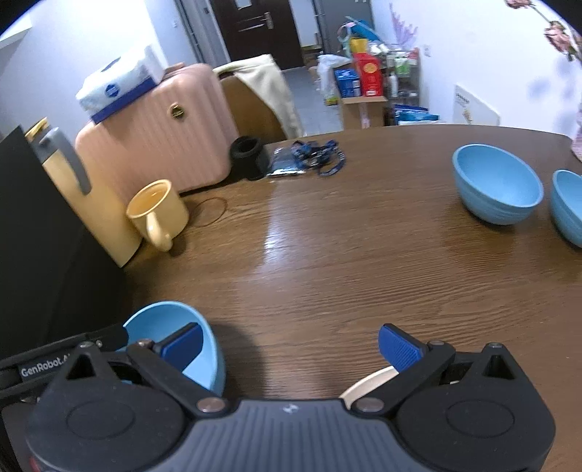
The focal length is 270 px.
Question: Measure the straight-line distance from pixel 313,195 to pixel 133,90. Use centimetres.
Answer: Straight line: 35.8 centimeters.

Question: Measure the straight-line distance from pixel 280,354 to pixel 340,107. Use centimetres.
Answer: Straight line: 199.6 centimeters.

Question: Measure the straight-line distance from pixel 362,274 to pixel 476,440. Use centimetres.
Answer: Straight line: 29.6 centimeters.

